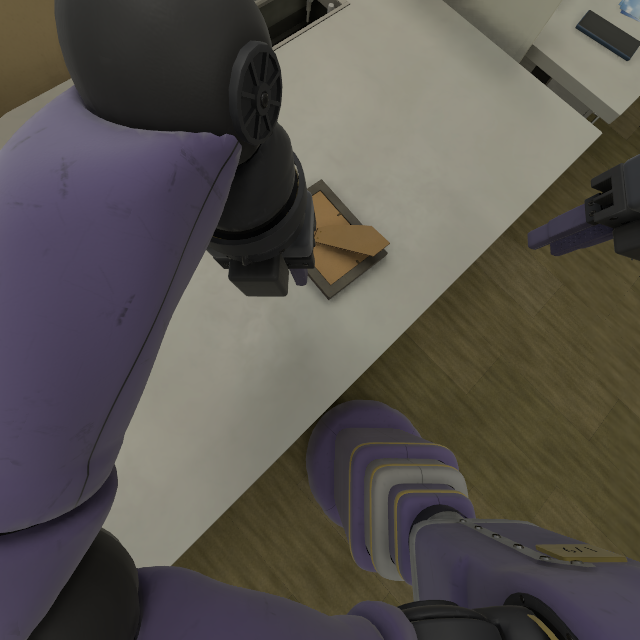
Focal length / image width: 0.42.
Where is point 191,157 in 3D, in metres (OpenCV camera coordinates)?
(-0.037, -0.047, 0.085)

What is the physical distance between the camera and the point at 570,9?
71.8 cm

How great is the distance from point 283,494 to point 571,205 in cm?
195.3

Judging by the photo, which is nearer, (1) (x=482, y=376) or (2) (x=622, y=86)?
(2) (x=622, y=86)

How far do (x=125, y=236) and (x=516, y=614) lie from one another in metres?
0.33

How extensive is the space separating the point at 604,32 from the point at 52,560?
4.065ft

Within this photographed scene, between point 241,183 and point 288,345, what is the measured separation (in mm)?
375

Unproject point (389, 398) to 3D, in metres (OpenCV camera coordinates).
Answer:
(0.290, 0.328, 1.214)

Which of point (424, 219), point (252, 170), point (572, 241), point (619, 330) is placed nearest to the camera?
point (252, 170)

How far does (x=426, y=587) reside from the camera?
1.158 feet

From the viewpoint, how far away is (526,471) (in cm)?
119.3

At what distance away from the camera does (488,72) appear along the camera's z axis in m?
0.65

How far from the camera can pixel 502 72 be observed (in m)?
0.65

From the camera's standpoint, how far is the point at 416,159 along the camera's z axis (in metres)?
0.58

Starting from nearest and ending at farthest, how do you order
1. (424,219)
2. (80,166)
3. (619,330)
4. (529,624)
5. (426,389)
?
(80,166)
(529,624)
(424,219)
(426,389)
(619,330)

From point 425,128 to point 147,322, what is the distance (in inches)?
27.59

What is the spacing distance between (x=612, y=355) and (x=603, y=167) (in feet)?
3.41

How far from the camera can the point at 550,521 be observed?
1.16 metres

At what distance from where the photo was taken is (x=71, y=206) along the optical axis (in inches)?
2.88

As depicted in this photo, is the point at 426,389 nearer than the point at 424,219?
No

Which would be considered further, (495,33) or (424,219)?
(495,33)

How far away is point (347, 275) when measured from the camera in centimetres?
50.2

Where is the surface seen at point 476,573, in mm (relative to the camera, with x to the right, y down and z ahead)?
(149, 242, 277)
